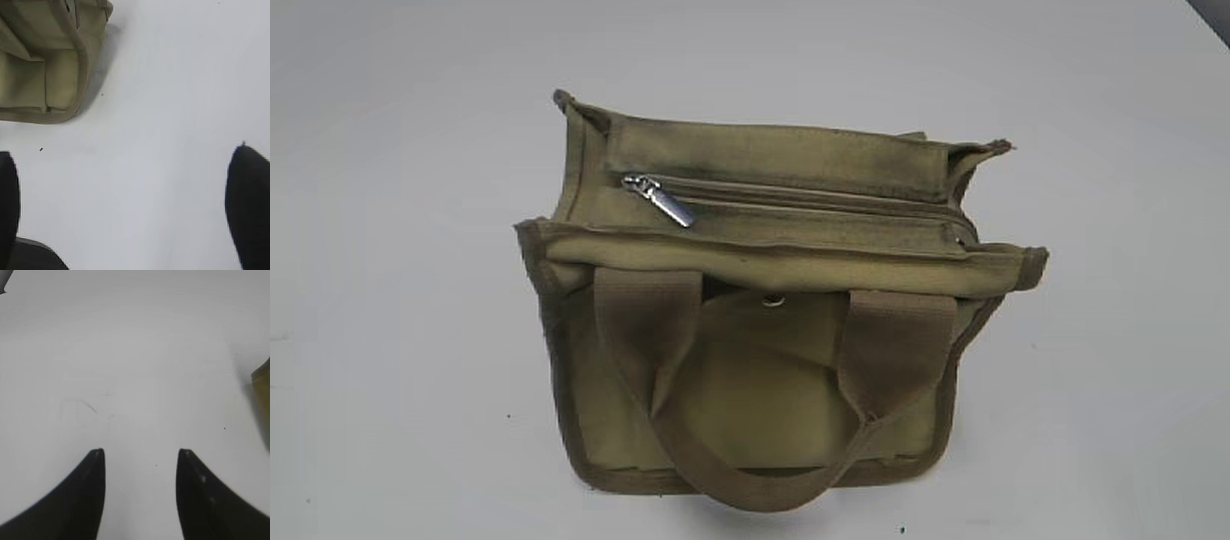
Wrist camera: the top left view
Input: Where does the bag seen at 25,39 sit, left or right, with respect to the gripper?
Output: left
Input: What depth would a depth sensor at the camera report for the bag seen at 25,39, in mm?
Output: 353 millimeters
